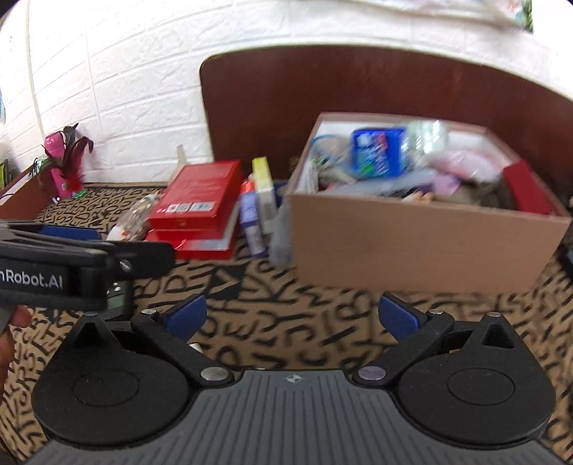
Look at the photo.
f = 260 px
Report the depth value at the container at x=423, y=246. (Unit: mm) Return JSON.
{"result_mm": 222}
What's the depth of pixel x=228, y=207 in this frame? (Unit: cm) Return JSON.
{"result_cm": 35.3}
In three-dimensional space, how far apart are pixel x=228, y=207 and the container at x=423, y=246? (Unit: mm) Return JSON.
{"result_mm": 247}
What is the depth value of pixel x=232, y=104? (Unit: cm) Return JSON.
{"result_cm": 43.6}
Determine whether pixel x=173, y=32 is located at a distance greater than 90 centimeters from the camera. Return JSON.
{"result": false}
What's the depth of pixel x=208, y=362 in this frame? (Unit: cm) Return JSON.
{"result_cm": 6.1}
